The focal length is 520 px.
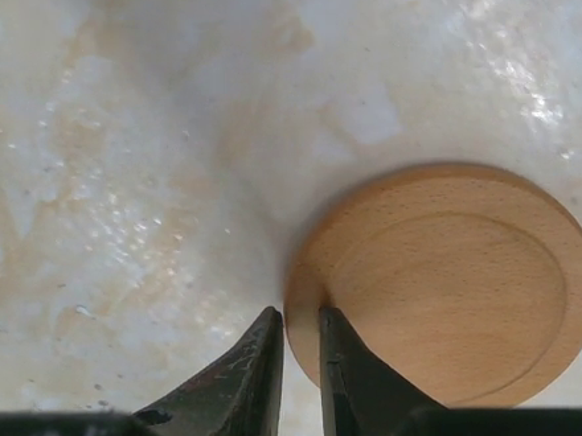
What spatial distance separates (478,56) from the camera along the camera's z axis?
0.121 meters

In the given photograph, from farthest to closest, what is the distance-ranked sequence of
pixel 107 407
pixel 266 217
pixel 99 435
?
1. pixel 107 407
2. pixel 266 217
3. pixel 99 435

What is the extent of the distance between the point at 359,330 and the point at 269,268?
0.034m

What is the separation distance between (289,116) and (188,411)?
7.8 centimetres

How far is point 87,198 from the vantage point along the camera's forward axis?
0.472 feet

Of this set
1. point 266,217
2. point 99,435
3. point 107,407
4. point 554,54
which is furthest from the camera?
point 107,407

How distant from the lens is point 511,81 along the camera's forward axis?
4.83 inches

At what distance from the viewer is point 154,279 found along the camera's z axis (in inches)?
6.08

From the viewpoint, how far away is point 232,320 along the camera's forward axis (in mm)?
160

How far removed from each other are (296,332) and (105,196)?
67mm

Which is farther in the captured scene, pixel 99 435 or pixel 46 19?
pixel 46 19

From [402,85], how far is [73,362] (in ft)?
0.443

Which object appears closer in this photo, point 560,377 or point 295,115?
point 295,115

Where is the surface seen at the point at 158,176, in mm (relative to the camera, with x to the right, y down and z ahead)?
(-35, -11, 140)

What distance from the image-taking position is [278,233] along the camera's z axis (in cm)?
14.5

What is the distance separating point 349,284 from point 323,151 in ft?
0.131

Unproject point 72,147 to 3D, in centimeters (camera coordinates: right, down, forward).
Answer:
(-5.7, -1.8, 13.8)

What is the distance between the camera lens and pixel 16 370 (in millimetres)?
174

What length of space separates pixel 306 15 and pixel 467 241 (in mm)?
71

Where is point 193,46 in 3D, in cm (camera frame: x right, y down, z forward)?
(-2.3, -4.0, 12.4)

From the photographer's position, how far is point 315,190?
0.139 meters

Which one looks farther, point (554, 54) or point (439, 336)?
point (439, 336)

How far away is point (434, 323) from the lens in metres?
0.151
